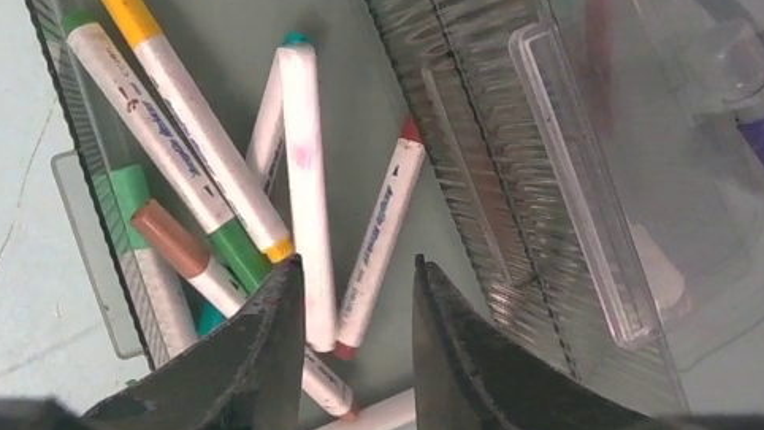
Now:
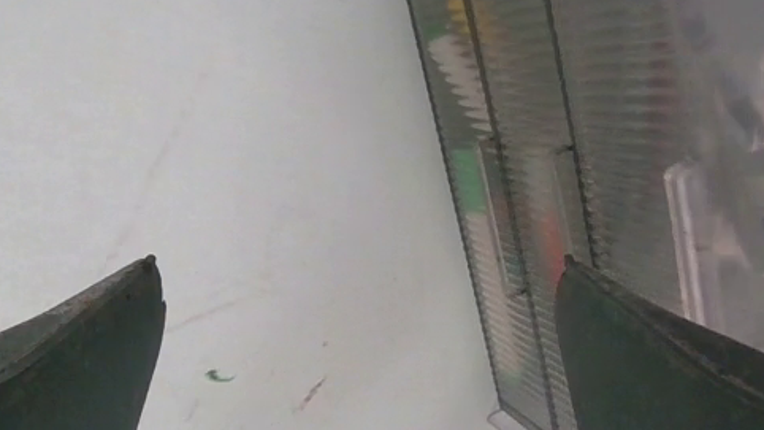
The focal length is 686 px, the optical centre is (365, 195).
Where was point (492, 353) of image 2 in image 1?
hidden
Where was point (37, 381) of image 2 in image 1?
on the gripper
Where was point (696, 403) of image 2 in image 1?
on the gripper
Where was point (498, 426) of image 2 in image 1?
hidden
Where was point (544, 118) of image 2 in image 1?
[420, 25]
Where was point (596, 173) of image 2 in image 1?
[476, 78]
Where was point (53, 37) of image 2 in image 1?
out of view
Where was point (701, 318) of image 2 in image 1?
[596, 237]
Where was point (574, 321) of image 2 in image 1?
on the gripper
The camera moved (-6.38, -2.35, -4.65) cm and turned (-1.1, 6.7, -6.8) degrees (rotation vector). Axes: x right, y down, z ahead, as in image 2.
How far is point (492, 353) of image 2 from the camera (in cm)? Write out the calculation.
In image 1: hidden, so can't triangulate
Depth by eye ≈ 35.4 cm
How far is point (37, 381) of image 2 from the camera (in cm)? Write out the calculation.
In image 1: it moves with the camera, so can't triangulate
Depth by eye ≈ 9.0 cm
